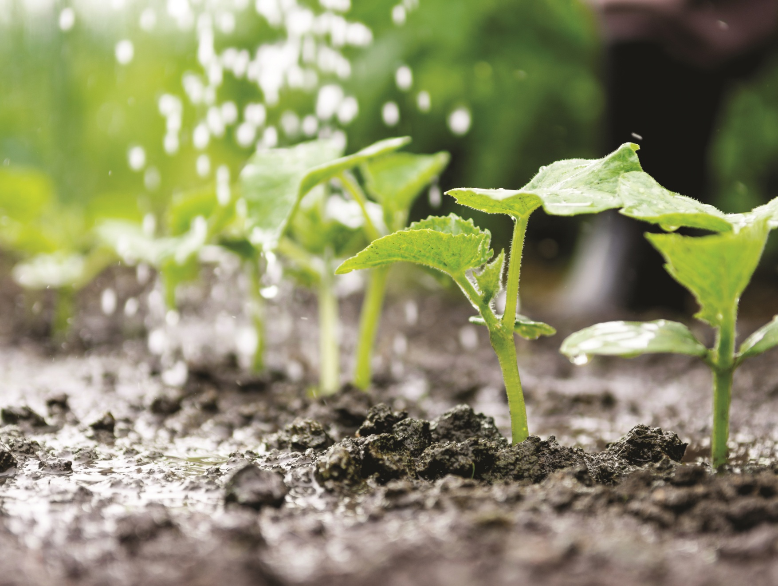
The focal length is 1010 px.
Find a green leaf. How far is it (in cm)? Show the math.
Location: (559, 188)
Edge pixels: (460, 203), (640, 169)
Span in pixels = √((640 − 460)² + (203 − 169)²) = 183 px
Actual span ≈ 6.6 cm
Depth = focal length × actual span / span in pixels = 1010 × 6.6 / 183 = 36.4 cm
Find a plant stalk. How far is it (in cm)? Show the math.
Location: (504, 359)
Edge pixels: (464, 275), (528, 437)
Span in pixels = √((528 − 464)² + (437 − 275)²) = 174 px
Actual span ≈ 6.6 cm
Depth = focal length × actual span / span in pixels = 1010 × 6.6 / 174 = 38.3 cm
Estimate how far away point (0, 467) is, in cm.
39.1
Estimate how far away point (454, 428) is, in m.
0.43
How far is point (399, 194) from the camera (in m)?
0.51
